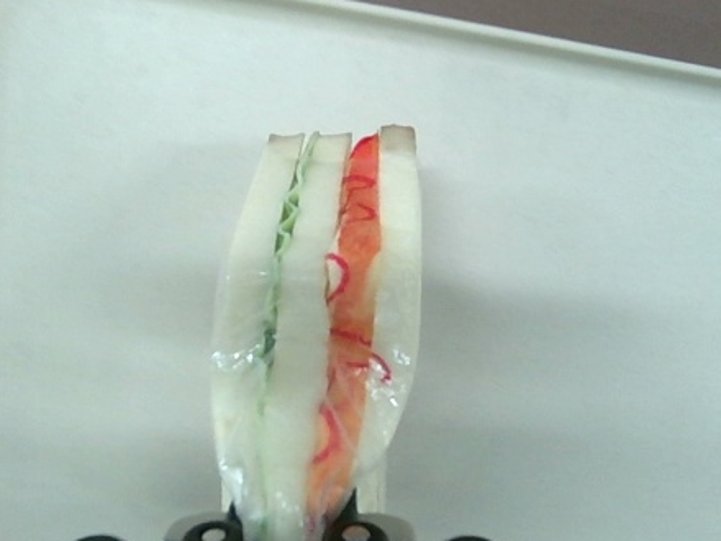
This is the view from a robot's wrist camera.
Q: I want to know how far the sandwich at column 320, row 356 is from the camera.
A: 13.7 cm
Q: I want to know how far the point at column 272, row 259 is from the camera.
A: 15.1 cm
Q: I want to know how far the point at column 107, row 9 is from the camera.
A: 23.1 cm
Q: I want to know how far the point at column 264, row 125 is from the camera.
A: 24.3 cm
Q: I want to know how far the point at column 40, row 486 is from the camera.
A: 26.0 cm
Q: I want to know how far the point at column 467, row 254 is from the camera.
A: 25.7 cm
